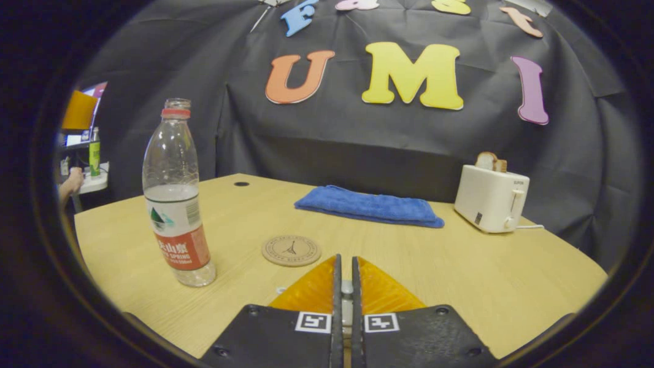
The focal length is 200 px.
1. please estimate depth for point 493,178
around 334 millimeters
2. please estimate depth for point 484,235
around 340 millimeters
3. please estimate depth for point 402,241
around 349 millimeters
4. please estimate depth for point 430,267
around 250 millimeters
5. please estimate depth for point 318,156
around 736 millimeters
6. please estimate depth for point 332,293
around 96 millimeters
